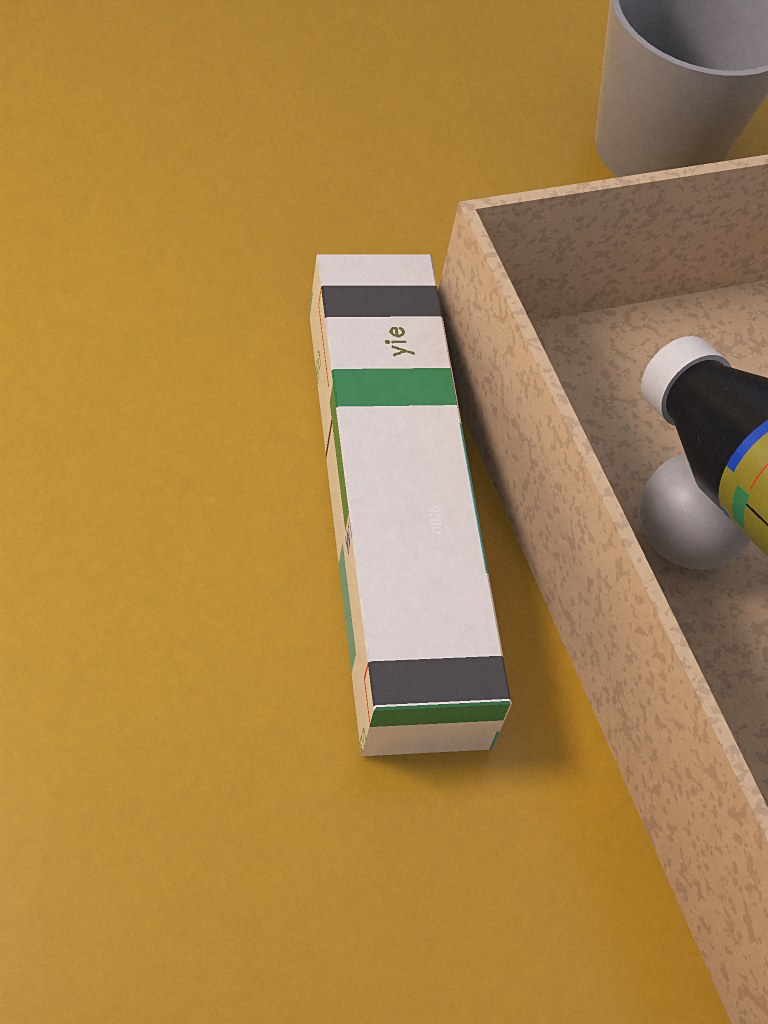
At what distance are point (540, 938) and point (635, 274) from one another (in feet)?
0.90

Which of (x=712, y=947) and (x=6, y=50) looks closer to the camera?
(x=712, y=947)

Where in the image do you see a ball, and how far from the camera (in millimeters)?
[687,520], 541 millimeters

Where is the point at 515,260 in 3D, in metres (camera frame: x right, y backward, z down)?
(0.050, -0.593, -0.097)

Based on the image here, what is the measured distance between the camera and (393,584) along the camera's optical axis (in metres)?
0.51

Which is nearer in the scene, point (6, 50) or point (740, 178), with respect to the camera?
point (740, 178)

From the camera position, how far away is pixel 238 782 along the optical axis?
1.656 feet

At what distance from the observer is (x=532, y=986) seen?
479 millimetres

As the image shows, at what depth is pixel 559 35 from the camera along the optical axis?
2.425ft

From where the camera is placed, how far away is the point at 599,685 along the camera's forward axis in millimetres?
527

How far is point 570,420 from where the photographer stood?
51.1cm

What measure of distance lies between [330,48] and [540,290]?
7.16 inches

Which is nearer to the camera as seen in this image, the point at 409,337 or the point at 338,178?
the point at 409,337

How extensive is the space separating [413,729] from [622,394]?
0.603 ft

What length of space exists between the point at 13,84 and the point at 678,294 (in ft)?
0.99

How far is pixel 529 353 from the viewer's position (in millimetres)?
527

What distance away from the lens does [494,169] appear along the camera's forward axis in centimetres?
68.2

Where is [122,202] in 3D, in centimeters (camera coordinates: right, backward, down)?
(-10.9, -64.2, -12.9)
